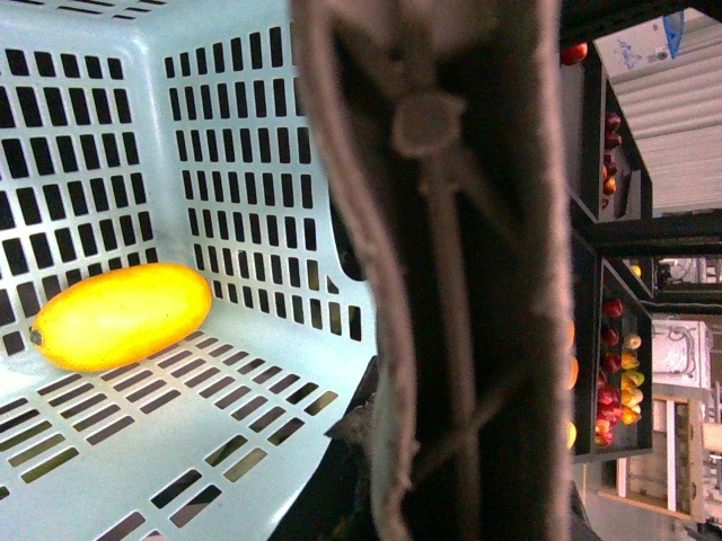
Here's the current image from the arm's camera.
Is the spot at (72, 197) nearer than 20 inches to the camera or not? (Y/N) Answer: Y.
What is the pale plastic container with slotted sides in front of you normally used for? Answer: It is normally used for holding and carrying items such as groceries.
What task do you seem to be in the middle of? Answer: I seem to be picking up or placing produce at a basket in a shop-like area.
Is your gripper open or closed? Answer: I can't tell from this view
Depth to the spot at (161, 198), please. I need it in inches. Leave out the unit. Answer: 12.5
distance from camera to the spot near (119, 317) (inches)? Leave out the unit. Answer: 10.5
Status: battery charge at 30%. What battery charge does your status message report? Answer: The battery charge is reported as 30%.
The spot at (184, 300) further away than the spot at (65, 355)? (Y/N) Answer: Y.
